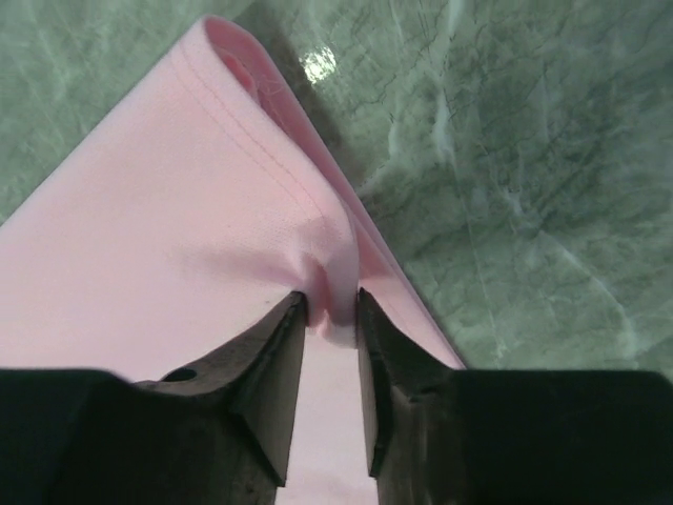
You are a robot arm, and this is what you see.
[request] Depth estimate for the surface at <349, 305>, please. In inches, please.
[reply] 6.1 in
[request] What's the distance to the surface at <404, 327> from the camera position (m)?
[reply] 0.171 m
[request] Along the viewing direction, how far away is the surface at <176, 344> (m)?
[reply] 0.206 m
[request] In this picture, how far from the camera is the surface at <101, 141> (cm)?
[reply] 15.0 cm
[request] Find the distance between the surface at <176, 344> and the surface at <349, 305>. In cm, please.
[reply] 10.4 cm
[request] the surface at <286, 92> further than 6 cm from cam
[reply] yes
